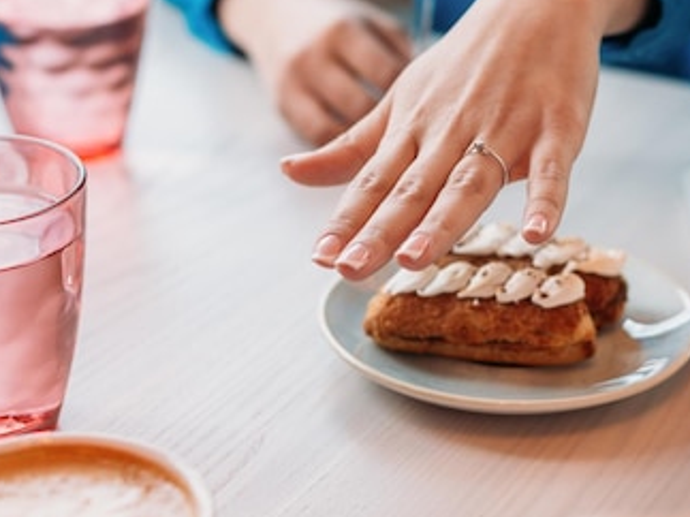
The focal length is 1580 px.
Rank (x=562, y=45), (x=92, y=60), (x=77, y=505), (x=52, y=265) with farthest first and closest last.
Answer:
(x=92, y=60) > (x=562, y=45) > (x=52, y=265) > (x=77, y=505)

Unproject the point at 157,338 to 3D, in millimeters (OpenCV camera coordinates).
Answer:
(-101, 43, 865)

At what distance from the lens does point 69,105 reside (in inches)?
42.4

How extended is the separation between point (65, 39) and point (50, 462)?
50 cm

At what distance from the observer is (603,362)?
2.64 feet

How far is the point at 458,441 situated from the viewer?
2.53 ft

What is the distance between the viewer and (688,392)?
0.81 m

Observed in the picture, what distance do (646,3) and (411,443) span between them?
0.39m

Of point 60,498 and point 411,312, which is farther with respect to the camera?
point 411,312

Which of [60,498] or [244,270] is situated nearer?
[60,498]

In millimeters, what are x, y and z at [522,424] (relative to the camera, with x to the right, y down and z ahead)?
(88, 82, 781)

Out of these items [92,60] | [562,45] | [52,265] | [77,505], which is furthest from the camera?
[92,60]

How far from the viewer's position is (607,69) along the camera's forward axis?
128 centimetres

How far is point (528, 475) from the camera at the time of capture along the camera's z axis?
741 millimetres

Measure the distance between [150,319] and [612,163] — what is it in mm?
369

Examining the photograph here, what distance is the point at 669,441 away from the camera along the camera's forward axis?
2.52 feet

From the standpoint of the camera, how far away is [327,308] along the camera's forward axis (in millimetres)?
850

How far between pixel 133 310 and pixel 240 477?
0.18 m

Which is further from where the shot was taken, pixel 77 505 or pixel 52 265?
pixel 52 265

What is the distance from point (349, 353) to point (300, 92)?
1.24 feet

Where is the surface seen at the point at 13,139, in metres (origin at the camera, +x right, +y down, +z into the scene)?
(-0.16, -0.06, 0.77)

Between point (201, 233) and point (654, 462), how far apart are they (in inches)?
14.0

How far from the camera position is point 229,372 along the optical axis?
2.73ft
